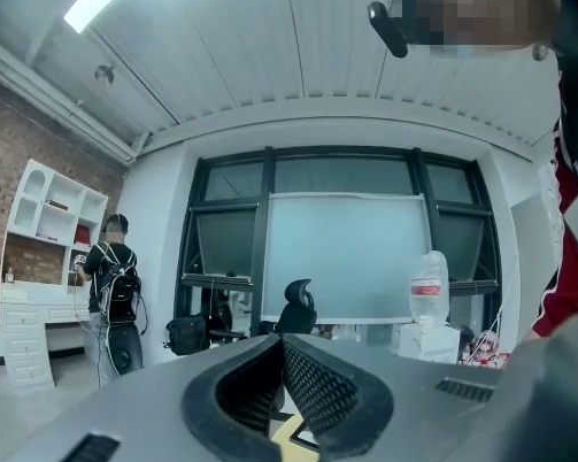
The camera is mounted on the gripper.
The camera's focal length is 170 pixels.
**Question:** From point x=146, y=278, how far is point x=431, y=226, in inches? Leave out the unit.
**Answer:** 111.6

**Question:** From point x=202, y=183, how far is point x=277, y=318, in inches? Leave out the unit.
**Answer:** 72.3

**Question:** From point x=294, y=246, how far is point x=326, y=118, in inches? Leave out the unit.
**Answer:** 51.3

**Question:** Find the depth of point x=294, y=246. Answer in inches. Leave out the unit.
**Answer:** 64.3

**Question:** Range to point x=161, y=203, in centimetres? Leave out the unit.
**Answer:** 158.0

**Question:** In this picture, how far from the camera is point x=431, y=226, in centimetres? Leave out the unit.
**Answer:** 146.2

